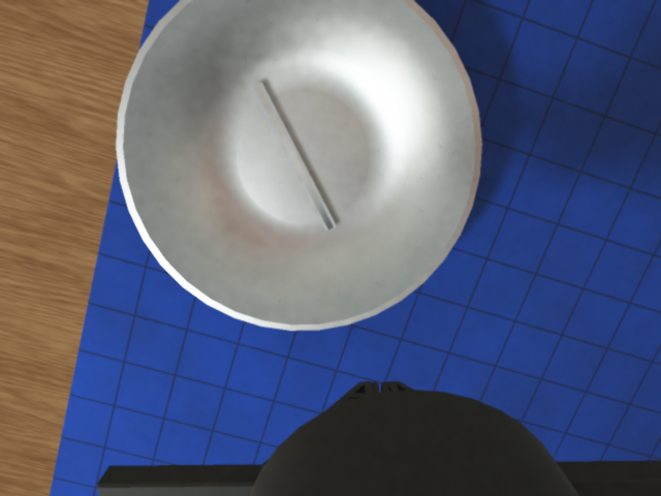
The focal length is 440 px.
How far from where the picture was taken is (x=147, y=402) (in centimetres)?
26.9

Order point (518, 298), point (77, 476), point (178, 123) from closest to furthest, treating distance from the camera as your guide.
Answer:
point (178, 123)
point (518, 298)
point (77, 476)

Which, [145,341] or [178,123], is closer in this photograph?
[178,123]

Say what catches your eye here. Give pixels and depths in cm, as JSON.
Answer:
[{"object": "bowl", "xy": [348, 129], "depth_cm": 23.0}]

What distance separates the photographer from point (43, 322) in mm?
1124

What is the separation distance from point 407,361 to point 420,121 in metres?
0.14

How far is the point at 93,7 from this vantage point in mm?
958

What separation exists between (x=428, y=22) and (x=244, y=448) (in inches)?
10.13

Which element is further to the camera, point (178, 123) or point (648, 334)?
point (648, 334)

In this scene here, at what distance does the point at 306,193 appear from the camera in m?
0.24

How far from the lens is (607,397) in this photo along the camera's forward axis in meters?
0.28

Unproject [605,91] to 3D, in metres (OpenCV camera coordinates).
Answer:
(0.144, -0.082, 0.233)

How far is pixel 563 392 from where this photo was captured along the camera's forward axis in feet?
0.90

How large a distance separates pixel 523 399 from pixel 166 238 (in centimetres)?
22.9

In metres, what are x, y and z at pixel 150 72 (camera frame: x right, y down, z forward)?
(-0.079, -0.077, 0.195)

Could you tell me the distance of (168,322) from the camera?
0.844ft

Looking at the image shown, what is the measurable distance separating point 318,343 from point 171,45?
172mm

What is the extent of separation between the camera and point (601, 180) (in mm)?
244
